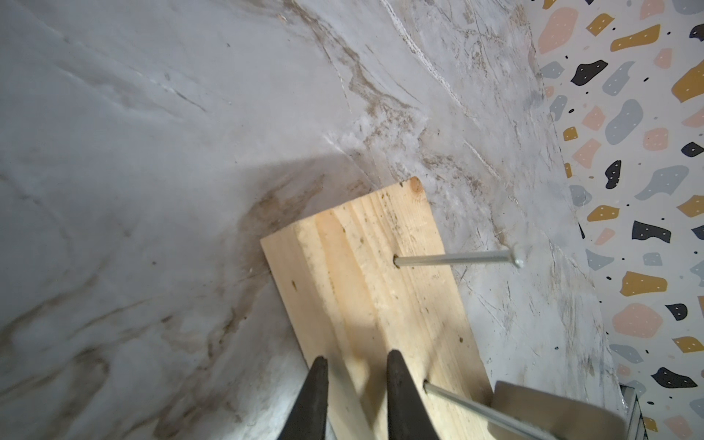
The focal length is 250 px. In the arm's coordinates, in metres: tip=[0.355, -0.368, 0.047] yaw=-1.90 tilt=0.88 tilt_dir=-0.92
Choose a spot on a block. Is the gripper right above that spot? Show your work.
Block: at (365, 289)
Spot straight below the gripper: (347, 369)
Gap right in the picture ≈ 0.004 m
Gap up in the picture ≈ 0.028 m
Picture right, in the arm's axes = (cos(yaw), sin(yaw)) = (cos(-1.90), sin(-1.90)) = (-0.323, -0.946)
Picture up, in the arm's axes = (-sin(yaw), cos(yaw)) = (0.946, -0.323)
Move = gap right · picture right + gap up · picture up = 0.004 · (-0.323, -0.946) + 0.028 · (0.946, -0.323) = (0.025, -0.013) m
New position = tip + move = (0.355, -0.368) + (0.025, -0.013) = (0.380, -0.381) m
Distance to move = √(0.025² + (-0.013)²) = 0.028 m
Lined up (within 0.02 m)? 0.028 ≥ 0.02, so no
